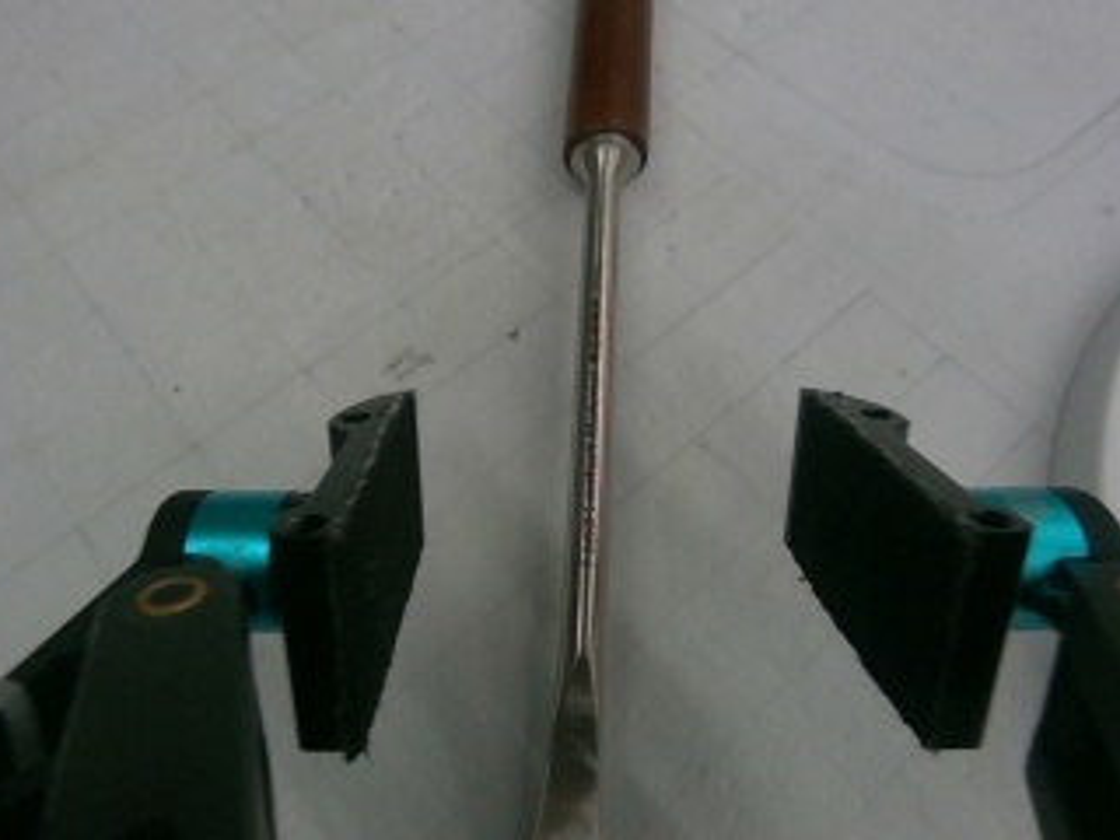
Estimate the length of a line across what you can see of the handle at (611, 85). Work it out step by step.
True span ≈ 1.6 cm
Edge pixels: (571, 83), (648, 87)
Apparent span = √((648 − 571)² + (87 − 83)²) = 77 px
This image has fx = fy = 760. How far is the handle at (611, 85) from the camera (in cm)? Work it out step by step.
Distance from the camera = focal length × true span ÷ apparent span = 760 × 1.6 ÷ 77 = 15.8 cm
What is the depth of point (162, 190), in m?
0.163
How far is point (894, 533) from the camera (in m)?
0.076
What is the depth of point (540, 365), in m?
0.143
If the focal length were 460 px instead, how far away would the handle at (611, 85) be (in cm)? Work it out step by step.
Distance from the camera = focal length × true span ÷ apparent span = 460 × 1.6 ÷ 77 = 9.6 cm
